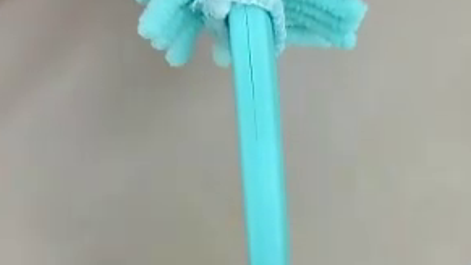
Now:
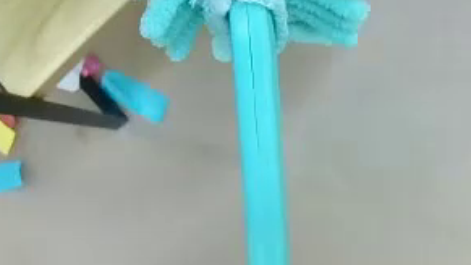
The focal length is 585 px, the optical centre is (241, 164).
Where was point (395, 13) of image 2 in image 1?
[95, 62]
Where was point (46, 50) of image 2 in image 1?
out of view
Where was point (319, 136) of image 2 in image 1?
[8, 164]
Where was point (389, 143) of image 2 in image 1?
[68, 179]
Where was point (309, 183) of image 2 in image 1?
out of view
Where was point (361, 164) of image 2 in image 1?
[41, 193]
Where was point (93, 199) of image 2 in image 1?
out of view
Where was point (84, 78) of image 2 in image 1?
out of view
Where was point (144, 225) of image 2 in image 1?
out of view
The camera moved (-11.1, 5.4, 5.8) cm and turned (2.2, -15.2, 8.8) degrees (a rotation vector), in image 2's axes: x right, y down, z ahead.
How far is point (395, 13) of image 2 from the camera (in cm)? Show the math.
In image 1: (95, 62)
Lens distortion: too large to triangulate
Depth: about 39.2 cm
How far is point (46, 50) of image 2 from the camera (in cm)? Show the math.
In image 1: out of view, so can't triangulate
Depth: about 24.8 cm
